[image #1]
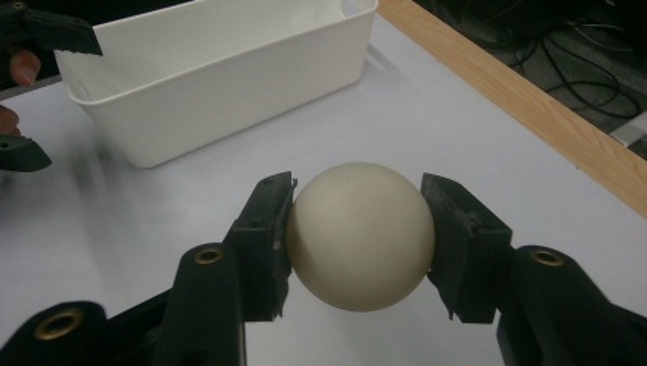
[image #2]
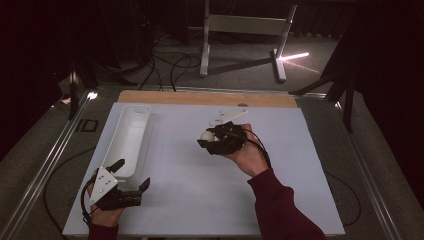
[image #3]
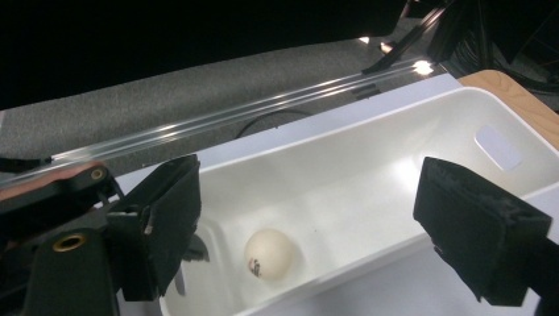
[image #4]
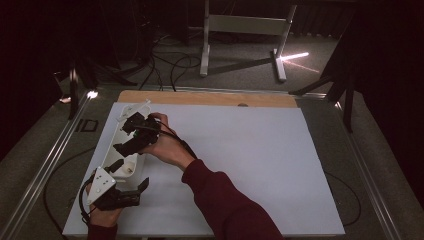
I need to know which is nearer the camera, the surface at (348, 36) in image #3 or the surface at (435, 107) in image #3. the surface at (435, 107) in image #3
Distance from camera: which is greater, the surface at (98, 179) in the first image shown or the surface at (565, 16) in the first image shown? the surface at (565, 16) in the first image shown
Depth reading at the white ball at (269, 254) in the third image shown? 257 mm
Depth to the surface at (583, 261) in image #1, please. 279 mm
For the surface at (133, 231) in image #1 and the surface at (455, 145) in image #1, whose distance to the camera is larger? the surface at (455, 145) in image #1
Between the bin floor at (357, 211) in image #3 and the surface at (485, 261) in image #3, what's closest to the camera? the surface at (485, 261) in image #3
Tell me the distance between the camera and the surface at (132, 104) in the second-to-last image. 1247 mm
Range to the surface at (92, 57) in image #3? 979 mm
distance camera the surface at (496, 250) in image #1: 70 mm
